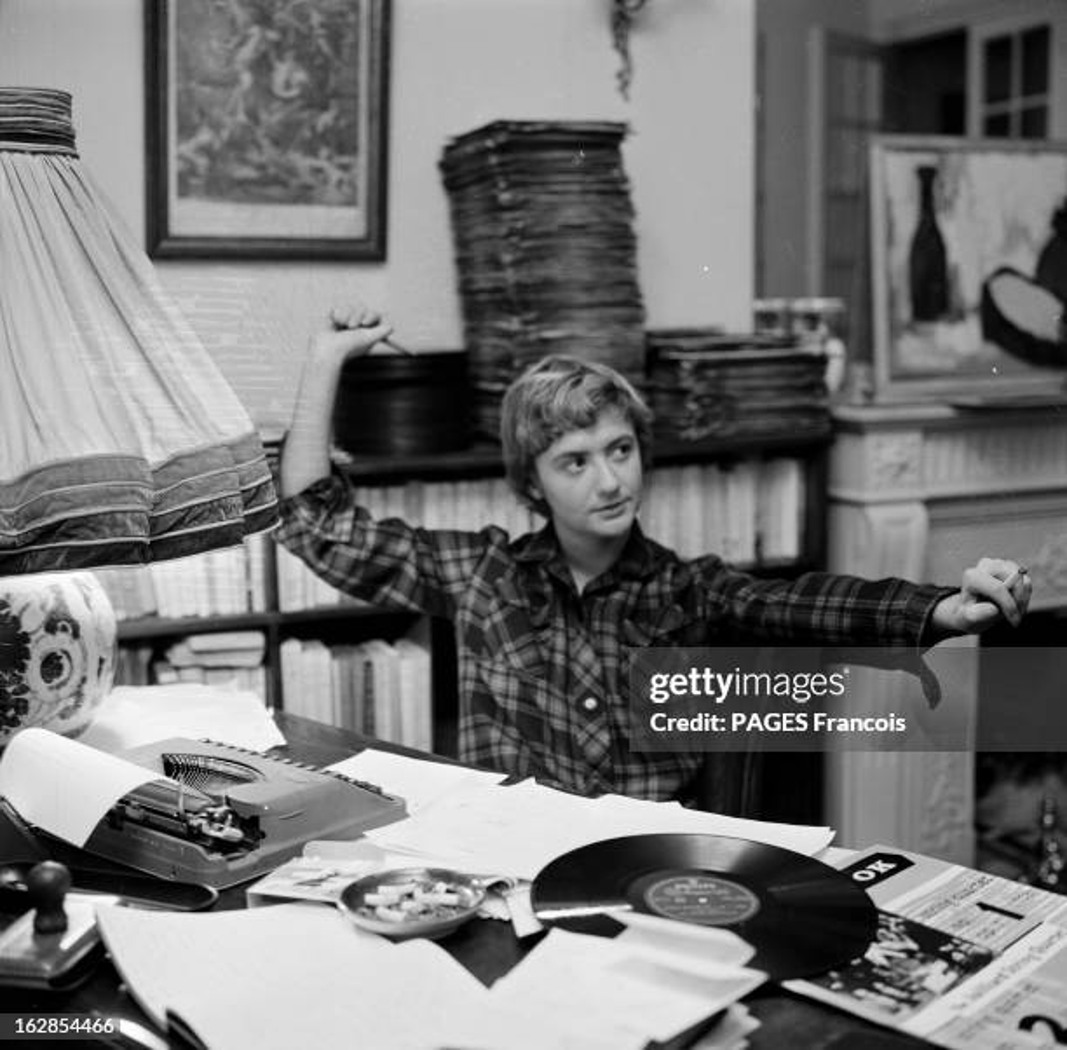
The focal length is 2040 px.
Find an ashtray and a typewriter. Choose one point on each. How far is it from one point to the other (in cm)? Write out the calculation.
Ashtray: at (412, 900), depth ≈ 174.2 cm
Typewriter: at (231, 811), depth ≈ 189.9 cm
Offset across the image ≈ 18.6 cm
Depth offset = 189.9 − 174.2 = 15.7 cm
Straight-line distance = √(offset across the image² + depth offset²) = √(18.6² + 15.7²) = 24.3 cm
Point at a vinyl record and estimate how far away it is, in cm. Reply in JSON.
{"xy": [715, 895], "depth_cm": 173.5}
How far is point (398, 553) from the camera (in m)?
2.65
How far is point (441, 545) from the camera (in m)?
2.69
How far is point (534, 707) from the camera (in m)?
2.62
